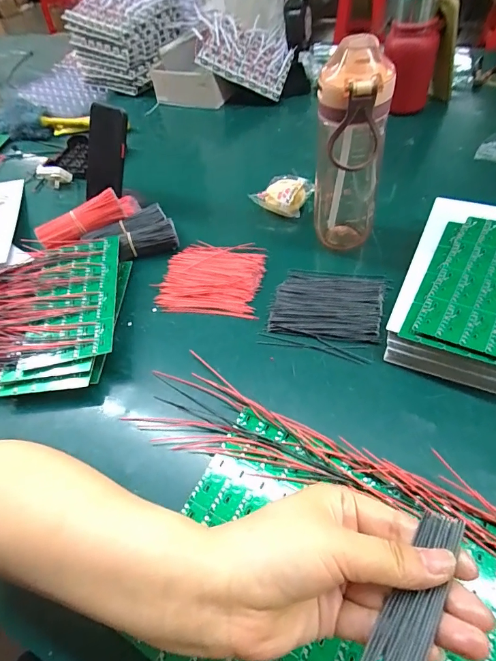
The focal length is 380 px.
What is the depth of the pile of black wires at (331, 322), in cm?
43.9
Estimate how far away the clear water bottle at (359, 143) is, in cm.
42.9
